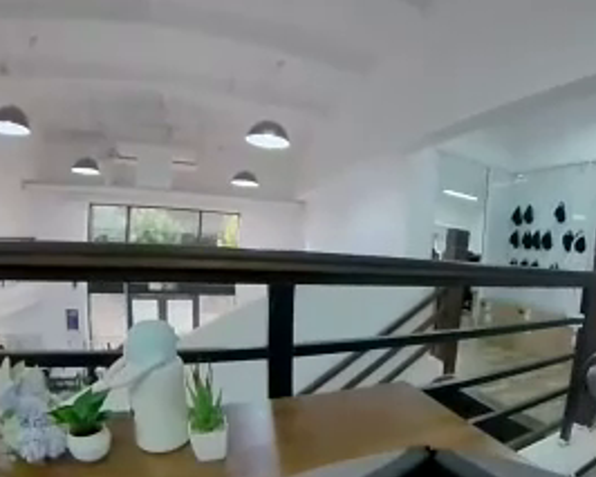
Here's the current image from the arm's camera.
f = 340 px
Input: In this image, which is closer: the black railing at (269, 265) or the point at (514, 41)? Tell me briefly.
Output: Should be the black railing at (269, 265).
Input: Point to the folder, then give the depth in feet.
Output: The camera can't see the folder from here.
